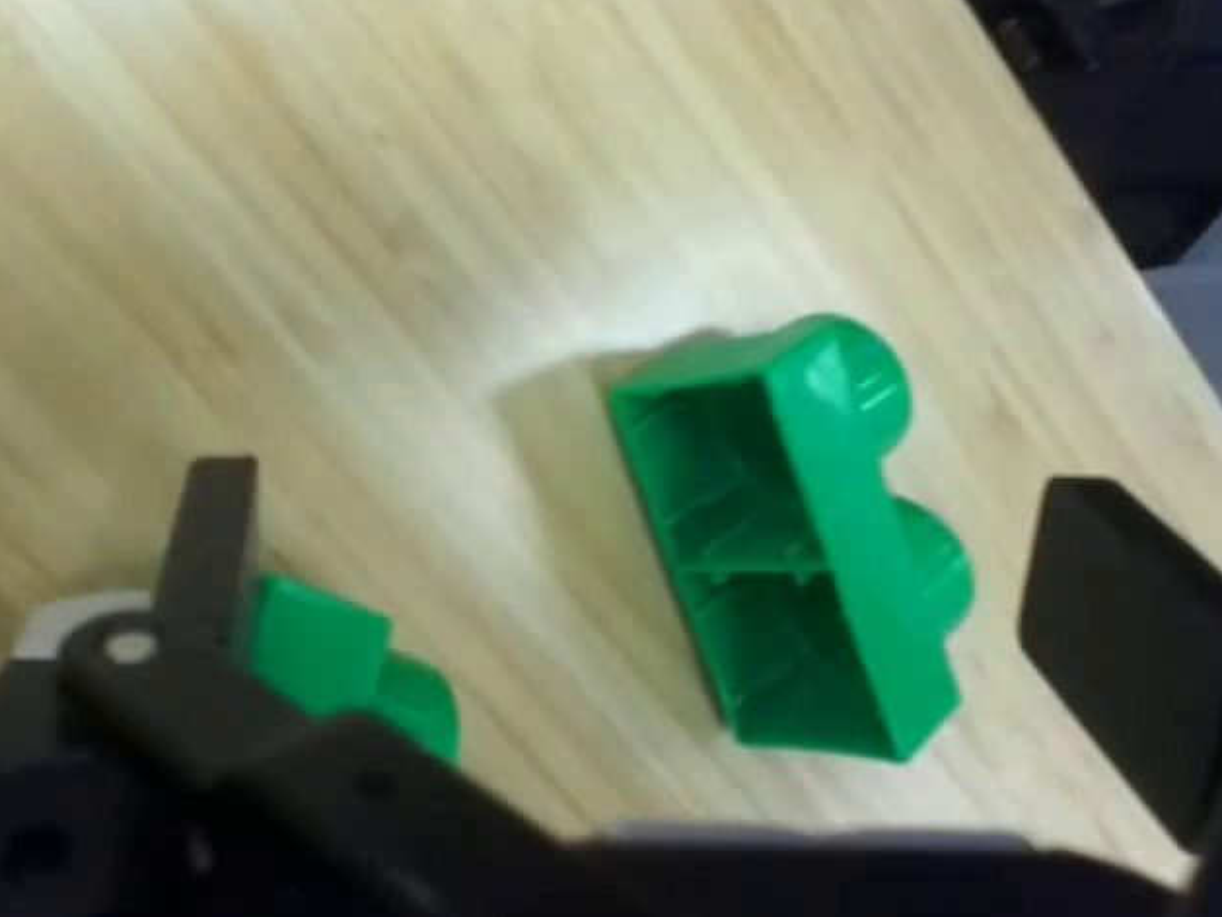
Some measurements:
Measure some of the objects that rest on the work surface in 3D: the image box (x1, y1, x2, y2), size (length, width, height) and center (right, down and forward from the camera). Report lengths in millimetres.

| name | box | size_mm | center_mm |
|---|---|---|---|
| green toy block | [607, 315, 973, 761] | [63, 35, 31] | [28, 9, 226] |

